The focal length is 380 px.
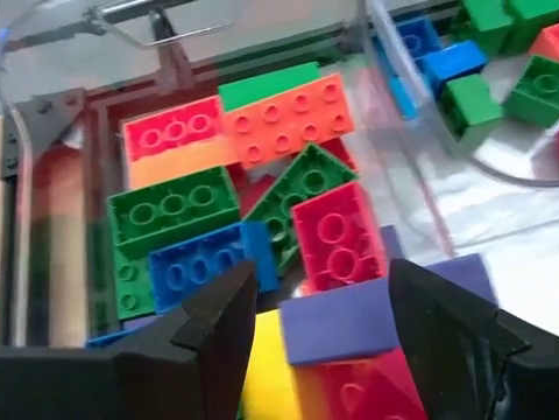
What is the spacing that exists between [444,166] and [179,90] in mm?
183

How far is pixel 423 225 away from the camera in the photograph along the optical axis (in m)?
0.226

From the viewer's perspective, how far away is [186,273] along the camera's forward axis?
0.185 m

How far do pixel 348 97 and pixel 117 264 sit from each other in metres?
0.184

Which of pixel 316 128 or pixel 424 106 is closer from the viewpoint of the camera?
pixel 424 106

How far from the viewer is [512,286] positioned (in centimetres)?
20.8

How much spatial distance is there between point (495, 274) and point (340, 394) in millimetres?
123

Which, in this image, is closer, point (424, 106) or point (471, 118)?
point (424, 106)

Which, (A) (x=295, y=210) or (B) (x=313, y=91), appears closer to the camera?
(A) (x=295, y=210)

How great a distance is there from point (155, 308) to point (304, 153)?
111 mm

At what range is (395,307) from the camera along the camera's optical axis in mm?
99

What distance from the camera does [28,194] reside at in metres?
0.243

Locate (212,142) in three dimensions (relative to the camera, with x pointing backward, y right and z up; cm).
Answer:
(-22.6, -4.0, 4.0)

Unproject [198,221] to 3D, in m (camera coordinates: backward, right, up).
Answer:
(-0.194, -0.042, -0.006)

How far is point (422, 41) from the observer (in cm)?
24.6

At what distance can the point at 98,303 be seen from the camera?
0.710 ft

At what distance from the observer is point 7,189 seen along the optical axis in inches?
9.79
